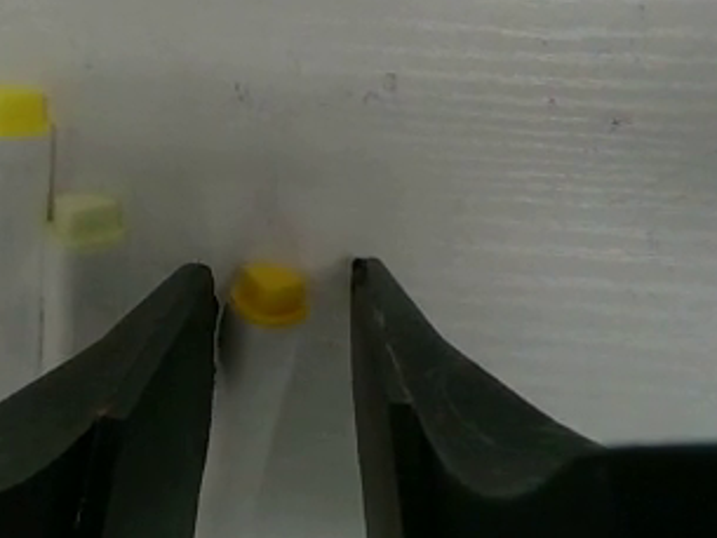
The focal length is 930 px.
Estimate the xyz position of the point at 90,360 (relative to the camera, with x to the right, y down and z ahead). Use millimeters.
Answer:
(-30, 10, 103)

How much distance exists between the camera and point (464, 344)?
0.156 m

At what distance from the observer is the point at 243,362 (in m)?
0.159

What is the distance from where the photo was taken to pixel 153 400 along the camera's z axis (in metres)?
0.097

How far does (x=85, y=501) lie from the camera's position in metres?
0.073

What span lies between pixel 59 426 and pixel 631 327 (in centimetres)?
10.0

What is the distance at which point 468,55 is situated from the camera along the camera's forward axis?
0.142 metres

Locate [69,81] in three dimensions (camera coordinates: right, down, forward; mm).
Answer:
(-47, -30, 146)

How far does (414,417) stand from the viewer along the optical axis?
0.088 meters

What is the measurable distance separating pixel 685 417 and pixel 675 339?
0.045ft

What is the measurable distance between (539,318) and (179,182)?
0.063 metres

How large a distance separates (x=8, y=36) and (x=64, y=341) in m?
0.052

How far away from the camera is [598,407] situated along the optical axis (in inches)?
6.25

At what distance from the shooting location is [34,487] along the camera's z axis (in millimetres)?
66

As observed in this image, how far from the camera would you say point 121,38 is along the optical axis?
0.471 ft

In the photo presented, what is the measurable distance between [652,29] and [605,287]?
0.136 feet

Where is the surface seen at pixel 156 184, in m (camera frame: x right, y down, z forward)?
(-0.033, -0.014, 0.150)

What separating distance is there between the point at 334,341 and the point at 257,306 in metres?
0.014
